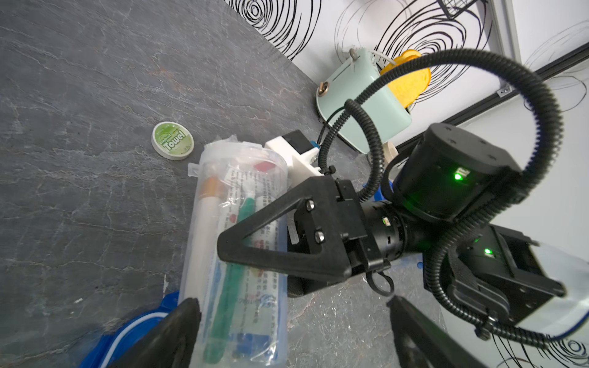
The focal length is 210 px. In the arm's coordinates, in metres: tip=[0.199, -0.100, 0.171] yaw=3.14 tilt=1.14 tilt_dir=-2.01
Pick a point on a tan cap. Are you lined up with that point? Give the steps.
Tan cap: pixel (210, 187)
Where the gripper would land if it went straight down: (248, 303)
Offset right in the picture ~ -0.026 m
Offset up in the picture ~ 0.072 m
Picture right, in the arm's axes = (cos(yaw), sin(yaw)) = (cos(3.14), sin(3.14)) = (-1.000, 0.002)
Picture up, in the arm's axes = (-sin(yaw), cos(yaw)) = (-0.002, -1.000)
Move = offset right * picture right + offset up * picture up = -0.026 * (-1.000, 0.002) + 0.072 * (-0.002, -1.000) = (0.026, -0.072) m
Goal = tip + move = (0.199, -0.100) + (0.026, -0.072) = (0.225, -0.172) m
Distance to move = sqrt(0.026**2 + (-0.072)**2) = 0.077 m
Lined up (within 0.02 m)? 0.077 >= 0.02, so no
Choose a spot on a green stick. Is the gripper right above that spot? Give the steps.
Green stick: pixel (233, 268)
Where the gripper would land if it went straight down: (248, 303)
Offset right in the picture ~ -0.010 m
Offset up in the picture ~ 0.018 m
Picture right, in the arm's axes = (cos(yaw), sin(yaw)) = (cos(3.14), sin(3.14)) = (-1.000, 0.002)
Picture up, in the arm's axes = (-sin(yaw), cos(yaw)) = (-0.002, -1.000)
Move = offset right * picture right + offset up * picture up = -0.010 * (-1.000, 0.002) + 0.018 * (-0.002, -1.000) = (0.010, -0.018) m
Goal = tip + move = (0.199, -0.100) + (0.010, -0.018) = (0.209, -0.118) m
Distance to move = sqrt(0.010**2 + (-0.018)**2) = 0.021 m
Lined up (within 0.02 m)? 0.021 >= 0.02, so no
